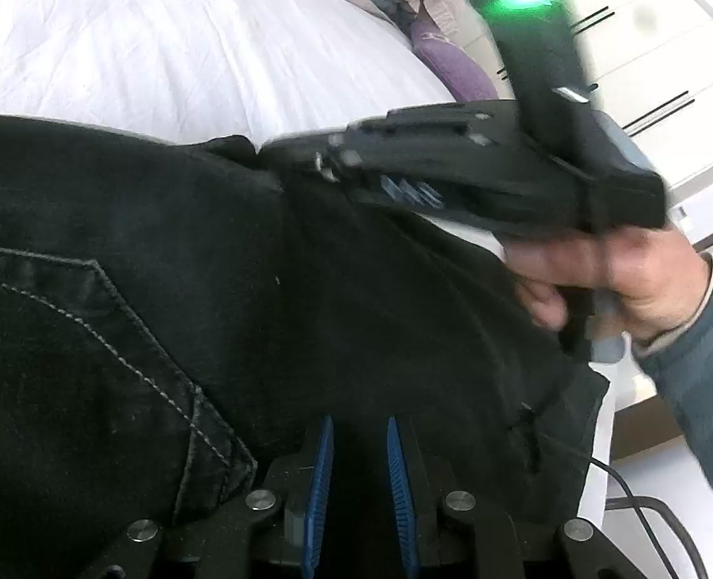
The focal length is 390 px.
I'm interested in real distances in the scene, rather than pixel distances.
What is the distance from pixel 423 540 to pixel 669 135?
3.226 meters

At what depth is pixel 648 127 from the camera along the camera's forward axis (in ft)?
6.825

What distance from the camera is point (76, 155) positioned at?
10.9cm

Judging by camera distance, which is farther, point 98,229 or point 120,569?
point 98,229

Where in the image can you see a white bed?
(117,33)

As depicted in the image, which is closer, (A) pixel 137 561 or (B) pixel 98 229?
(A) pixel 137 561

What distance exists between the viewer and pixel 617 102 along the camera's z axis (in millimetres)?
2142

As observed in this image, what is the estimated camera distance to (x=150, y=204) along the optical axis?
0.126 metres

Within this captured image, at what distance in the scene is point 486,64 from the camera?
8.151 ft

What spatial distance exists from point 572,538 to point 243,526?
0.233ft

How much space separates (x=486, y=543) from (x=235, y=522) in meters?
0.054

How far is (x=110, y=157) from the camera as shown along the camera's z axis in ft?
0.391

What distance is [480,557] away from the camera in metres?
0.058

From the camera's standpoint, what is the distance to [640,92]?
201.6cm

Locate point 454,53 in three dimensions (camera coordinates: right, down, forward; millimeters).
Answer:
(260, -651, 904)

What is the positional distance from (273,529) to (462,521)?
4.1 centimetres

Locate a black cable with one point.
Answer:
(659,549)

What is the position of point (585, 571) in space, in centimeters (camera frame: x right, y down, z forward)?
(4.4, 5.3, 5.0)
